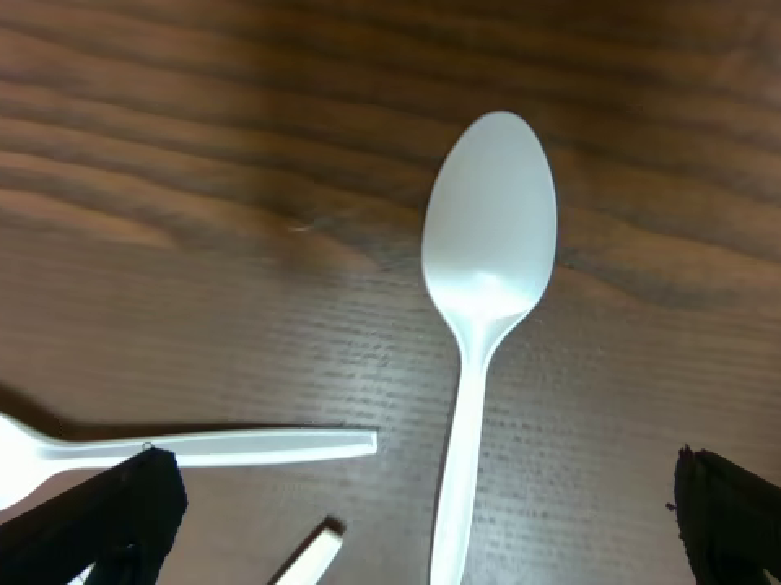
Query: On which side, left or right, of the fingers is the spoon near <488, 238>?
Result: right
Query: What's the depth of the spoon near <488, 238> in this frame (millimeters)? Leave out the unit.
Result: 150
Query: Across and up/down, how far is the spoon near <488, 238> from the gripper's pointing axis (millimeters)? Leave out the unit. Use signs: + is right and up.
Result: 19, 20
